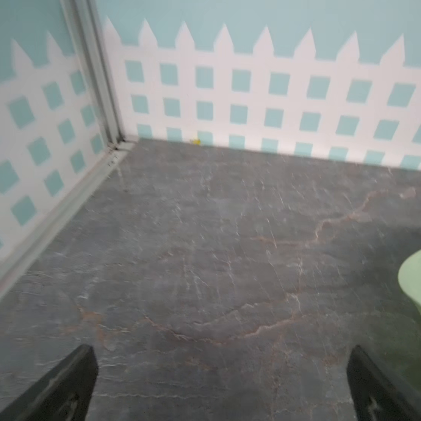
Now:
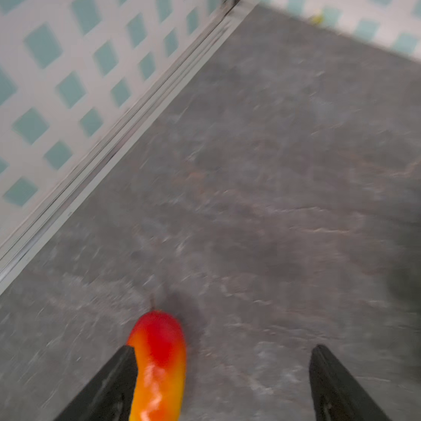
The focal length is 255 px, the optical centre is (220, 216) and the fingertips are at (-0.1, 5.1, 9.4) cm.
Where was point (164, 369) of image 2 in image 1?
out of view
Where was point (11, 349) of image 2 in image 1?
out of view
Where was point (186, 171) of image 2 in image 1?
[79, 315]
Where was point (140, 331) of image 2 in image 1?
out of view
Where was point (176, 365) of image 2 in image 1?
out of view
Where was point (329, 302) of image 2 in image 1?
out of view
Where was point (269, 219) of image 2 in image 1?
[200, 339]
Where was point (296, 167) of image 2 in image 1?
[213, 266]
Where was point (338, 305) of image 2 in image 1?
out of view
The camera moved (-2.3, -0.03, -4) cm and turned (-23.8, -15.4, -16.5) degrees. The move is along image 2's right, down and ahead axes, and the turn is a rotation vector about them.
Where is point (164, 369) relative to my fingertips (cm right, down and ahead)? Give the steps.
Same point in image 1: out of view, so can't triangulate
Depth ≈ 18.0 cm
Right of the camera ≈ -4.0 cm
Down from the camera ≈ 10.2 cm
From the fingertips = (right, down, depth) - fingertips = (-4.0, 10.2, 18.0) - (-0.1, 5.1, 9.4) = (-3.9, 5.1, 8.6) cm
Between the fingers? no
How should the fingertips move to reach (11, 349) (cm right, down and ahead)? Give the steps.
Same point in image 1: out of view, so can't triangulate
Depth ≈ 22.8 cm
Right of the camera ≈ -18.8 cm
Down from the camera ≈ 11.2 cm
From the fingertips = (right, down, depth) - fingertips = (-18.8, 11.2, 22.8) - (-0.1, 5.1, 9.4) = (-18.7, 6.1, 13.4) cm
Between the fingers? no
